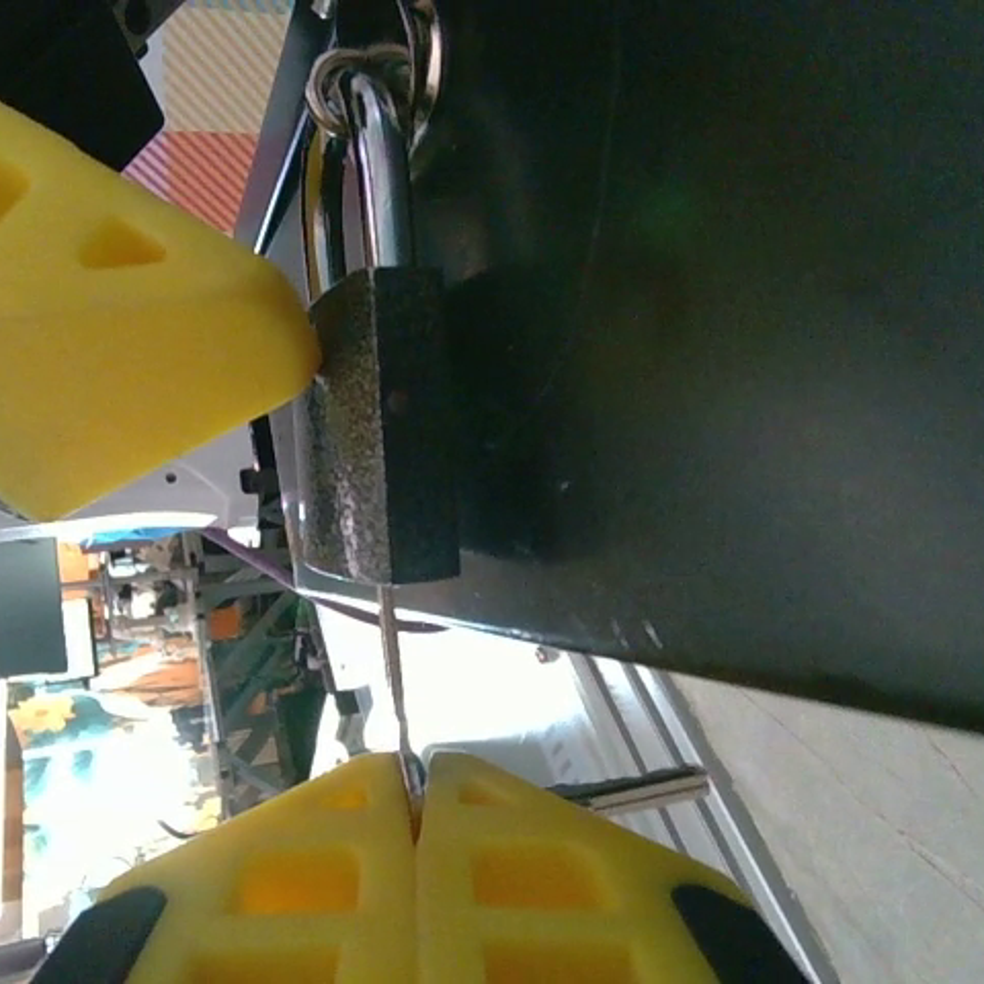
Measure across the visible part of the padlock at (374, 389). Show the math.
Actual span ≈ 5.3 cm
Endpoints: (361, 70), (382, 584)
Span in the image = √((382 - 361)² + (584 - 70)²) = 514 px
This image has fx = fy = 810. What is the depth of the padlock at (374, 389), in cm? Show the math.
Distance = focal length · actual span / span in the image = 810 · 5.3 / 514 = 8.4 cm
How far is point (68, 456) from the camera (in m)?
0.074
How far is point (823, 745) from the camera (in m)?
0.267
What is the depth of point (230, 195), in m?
0.666
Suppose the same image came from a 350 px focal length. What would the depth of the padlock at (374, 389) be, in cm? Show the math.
Distance = focal length · actual span / span in the image = 350 · 5.3 / 514 = 3.6 cm
